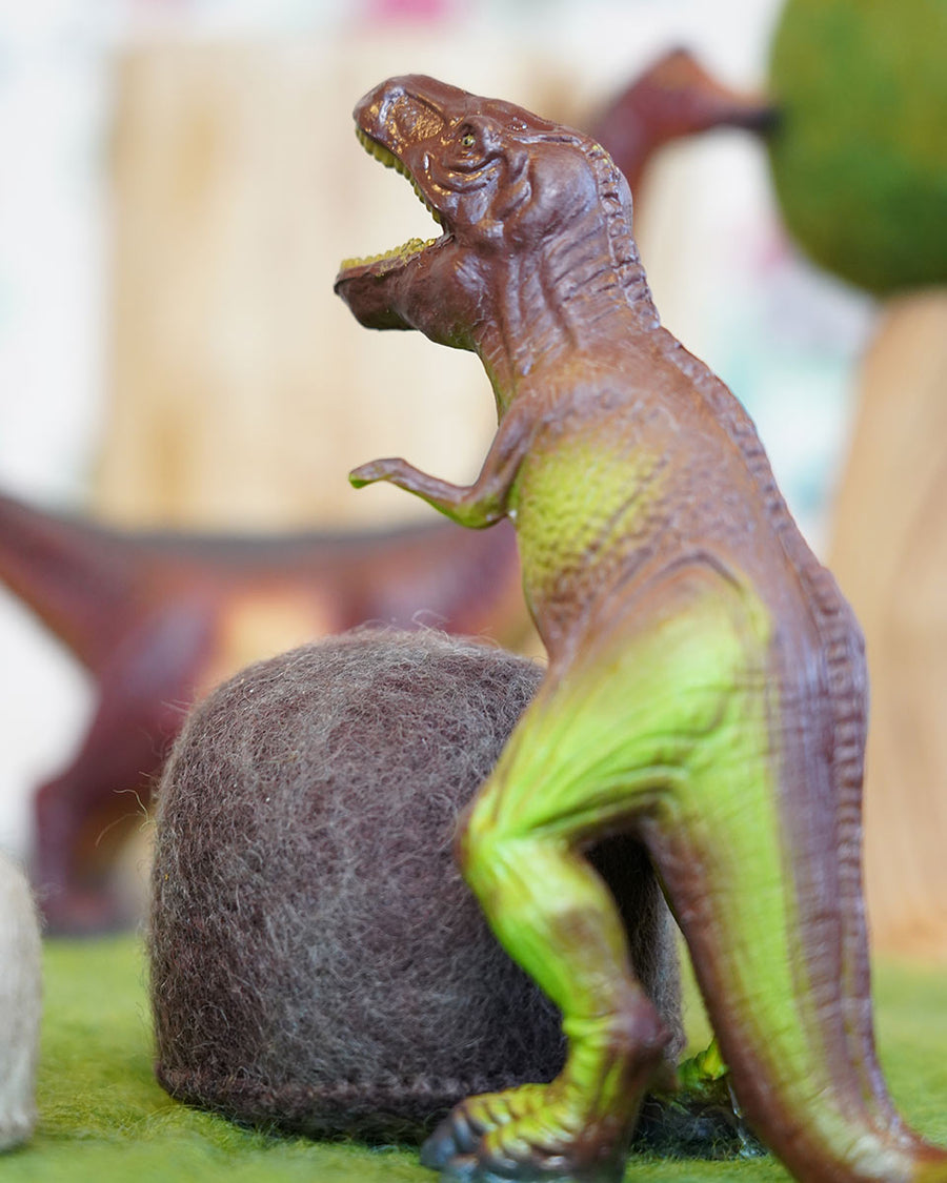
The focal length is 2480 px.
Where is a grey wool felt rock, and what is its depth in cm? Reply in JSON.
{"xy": [351, 895], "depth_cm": 36.4}
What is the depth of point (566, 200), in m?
0.366
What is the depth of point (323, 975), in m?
0.364
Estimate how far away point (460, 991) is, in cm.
36.2
